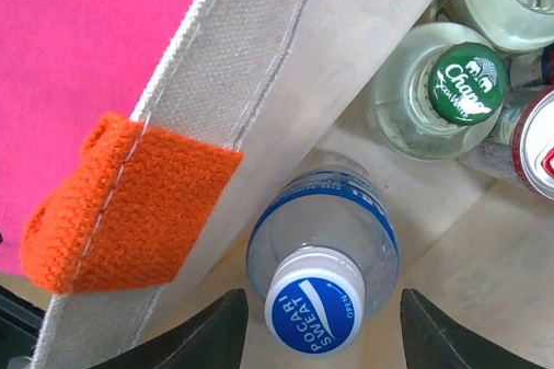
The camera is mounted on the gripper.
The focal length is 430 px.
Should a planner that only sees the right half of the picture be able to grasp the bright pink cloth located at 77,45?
no

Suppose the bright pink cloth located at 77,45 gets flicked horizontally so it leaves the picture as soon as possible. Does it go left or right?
left

